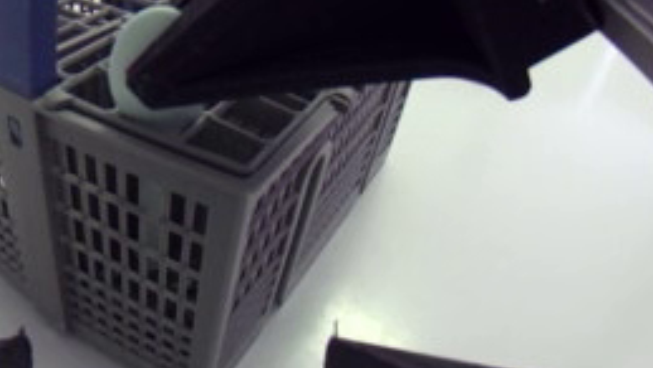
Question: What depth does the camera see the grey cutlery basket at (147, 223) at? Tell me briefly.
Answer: 0.150 m, roughly.

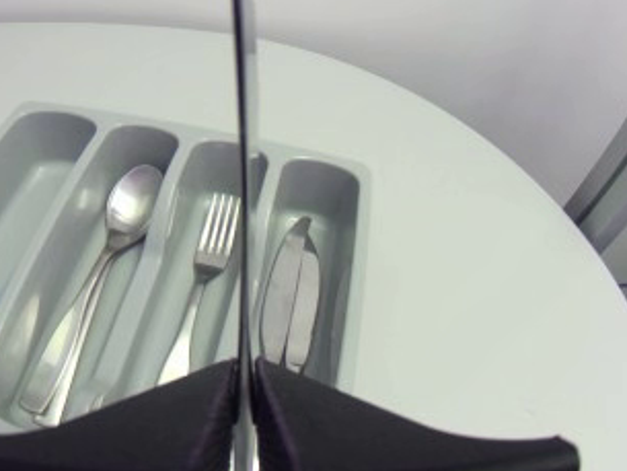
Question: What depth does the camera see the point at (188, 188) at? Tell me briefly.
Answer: 0.321 m, roughly.

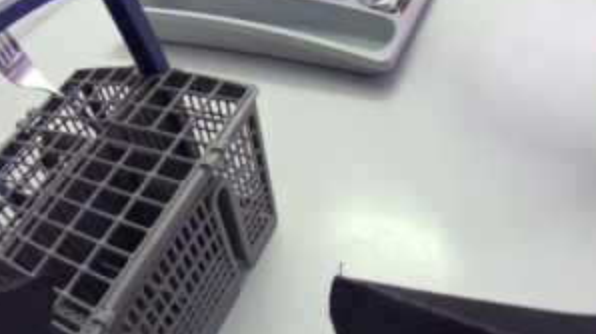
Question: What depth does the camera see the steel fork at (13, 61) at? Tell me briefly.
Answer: 0.254 m, roughly.

